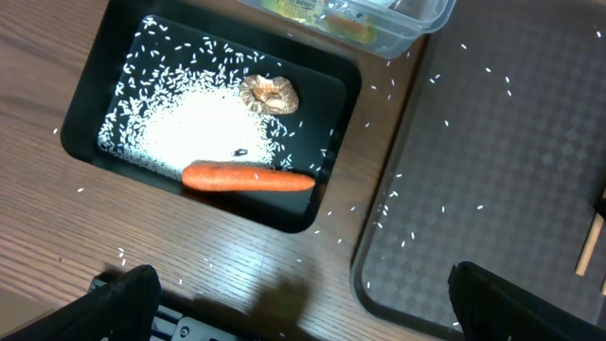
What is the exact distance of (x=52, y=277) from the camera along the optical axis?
0.34 m

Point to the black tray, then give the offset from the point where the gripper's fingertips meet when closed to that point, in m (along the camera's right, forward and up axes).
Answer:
(104, 70), offset (-0.220, 0.239, 0.144)

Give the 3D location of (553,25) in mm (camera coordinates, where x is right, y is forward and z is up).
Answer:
(284, 349, 168)

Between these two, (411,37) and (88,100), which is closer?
(411,37)

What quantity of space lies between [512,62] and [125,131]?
17.61 inches

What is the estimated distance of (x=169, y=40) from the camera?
0.35 meters

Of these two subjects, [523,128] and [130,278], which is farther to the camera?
[523,128]

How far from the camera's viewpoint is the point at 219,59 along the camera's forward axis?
348 mm

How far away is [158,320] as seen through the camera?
309 mm

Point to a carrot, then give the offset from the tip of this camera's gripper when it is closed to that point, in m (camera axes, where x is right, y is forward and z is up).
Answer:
(248,178), offset (-0.059, 0.228, 0.026)

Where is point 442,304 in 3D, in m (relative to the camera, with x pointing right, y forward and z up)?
(0.153, 0.341, -0.149)

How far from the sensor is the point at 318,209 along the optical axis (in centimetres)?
34.3

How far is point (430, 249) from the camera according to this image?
0.34m

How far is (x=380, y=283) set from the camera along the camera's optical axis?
1.121 ft

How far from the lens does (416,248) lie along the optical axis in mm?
343

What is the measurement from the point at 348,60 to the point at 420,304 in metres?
0.29

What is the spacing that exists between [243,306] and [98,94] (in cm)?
28.4

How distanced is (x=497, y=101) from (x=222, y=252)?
1.161 ft

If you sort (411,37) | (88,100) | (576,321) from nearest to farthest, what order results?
(576,321) < (411,37) < (88,100)
